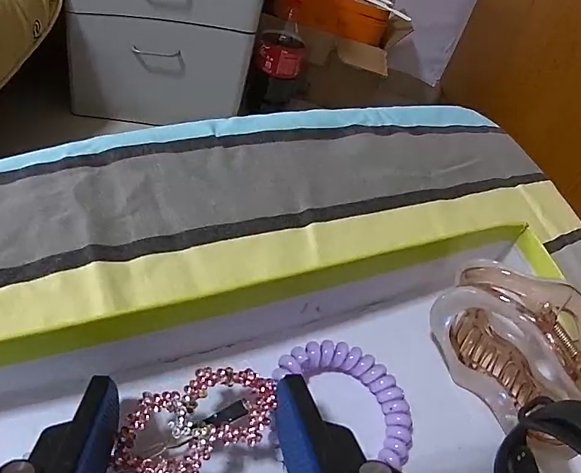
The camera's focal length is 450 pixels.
camera-nearest of the point at (396,122) and the pink rhinestone hair clip at pixel (201,429) ... the pink rhinestone hair clip at pixel (201,429)
camera-nearest of the point at (539,48) and the point at (360,43) ... the point at (539,48)
camera-nearest of the point at (360,138) and the point at (174,109) ... the point at (360,138)
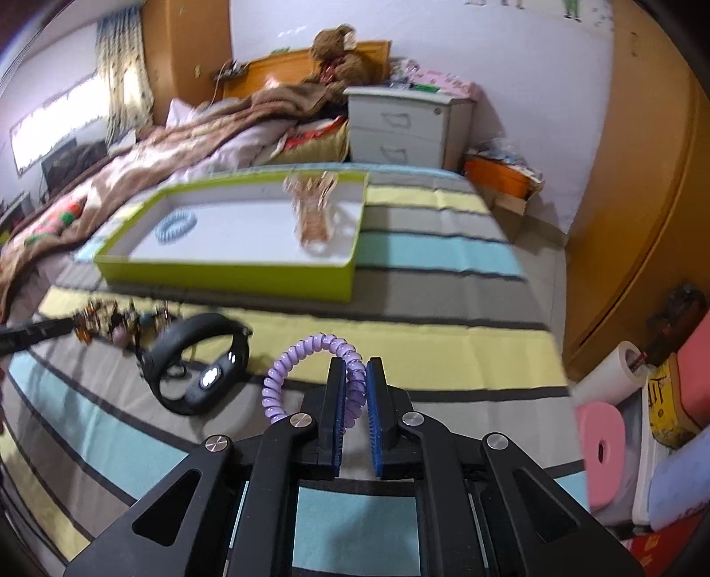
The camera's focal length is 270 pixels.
camera-nearest of the point at (280,184) and the point at (129,355) ... the point at (129,355)
camera-nearest of the point at (436,190) and the point at (183,231) ... the point at (183,231)
camera-nearest of the point at (406,97) and the point at (450,336) ... the point at (450,336)
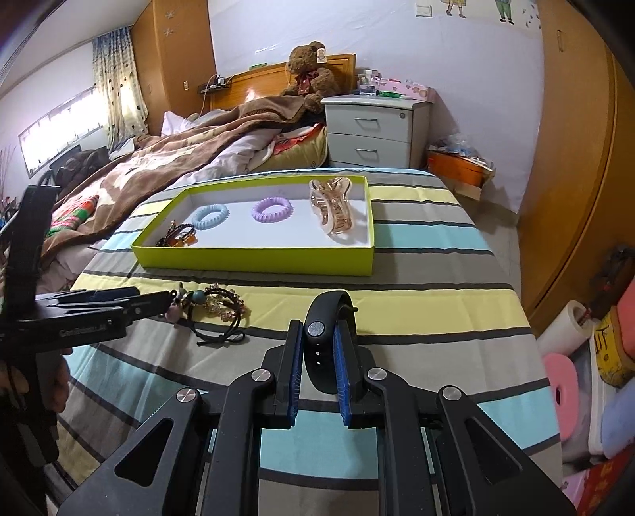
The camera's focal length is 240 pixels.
camera-nearest of the brown blanket at pixel (158,158) and the point at (398,292) ... the point at (398,292)
camera-nearest of the point at (309,192) and the grey nightstand at pixel (377,134) ... the point at (309,192)
camera-nearest of the black wristband at pixel (324,345) and the lime-green tray at pixel (254,264) ... the black wristband
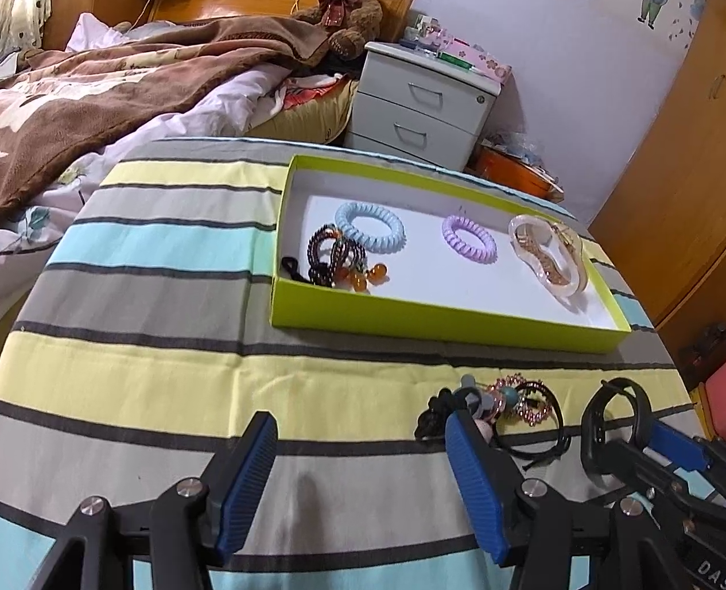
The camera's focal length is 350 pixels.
camera-nearest of the black controller at pixel (615,420) and the grey nightstand at pixel (423,104) ... the black controller
camera-nearest of the green tray at pixel (440,325) and the point at (220,380) ... the point at (220,380)
camera-nearest of the table at pixel (136,368) and the point at (413,396) ... the table at pixel (136,368)
